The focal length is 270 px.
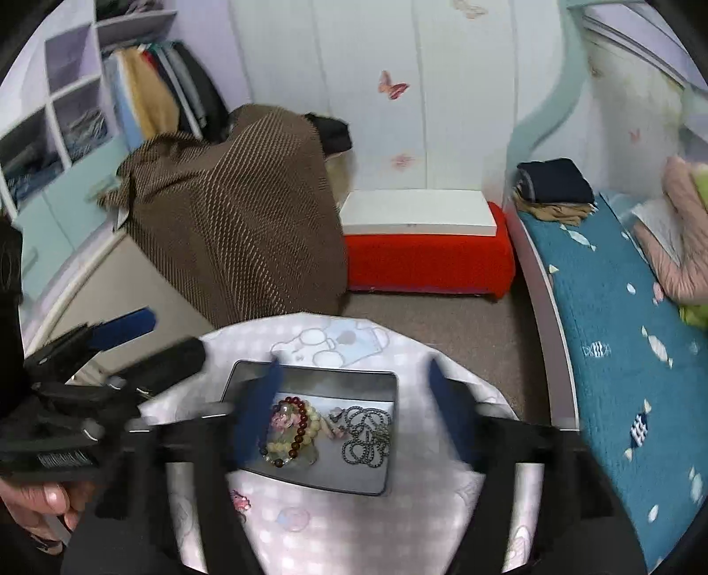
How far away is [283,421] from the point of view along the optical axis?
0.785 feet

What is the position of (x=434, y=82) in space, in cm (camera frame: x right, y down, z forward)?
(32.1, -81.5, 82.3)

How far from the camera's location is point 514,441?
0.204 feet

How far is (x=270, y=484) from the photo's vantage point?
19.9cm

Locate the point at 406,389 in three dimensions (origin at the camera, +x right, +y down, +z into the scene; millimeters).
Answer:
(52, 100, 252)

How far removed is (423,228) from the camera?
999 mm

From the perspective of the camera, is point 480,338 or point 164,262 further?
point 480,338

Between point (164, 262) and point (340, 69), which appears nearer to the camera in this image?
point (164, 262)

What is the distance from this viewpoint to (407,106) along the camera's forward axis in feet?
3.04

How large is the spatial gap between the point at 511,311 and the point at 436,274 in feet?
1.32

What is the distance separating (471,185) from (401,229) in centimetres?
44.5

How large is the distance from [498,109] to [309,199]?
0.86 meters

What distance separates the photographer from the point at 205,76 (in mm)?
767

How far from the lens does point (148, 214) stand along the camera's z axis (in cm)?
60.6

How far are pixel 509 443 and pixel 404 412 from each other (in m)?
0.19

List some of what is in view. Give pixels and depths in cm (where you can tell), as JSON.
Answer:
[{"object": "blue sheet", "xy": [620, 345]}, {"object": "pink trinket", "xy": [241, 502], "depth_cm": 18.1}, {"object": "grey metal tin", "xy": [248, 374]}, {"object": "dark bead chain", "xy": [367, 431]}, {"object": "white box", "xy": [419, 212], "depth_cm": 105.2}, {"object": "pink cartoon cloth", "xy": [354, 521], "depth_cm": 16.8}]

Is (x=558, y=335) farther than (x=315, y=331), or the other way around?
(x=558, y=335)

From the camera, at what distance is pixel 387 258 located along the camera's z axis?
1.08m
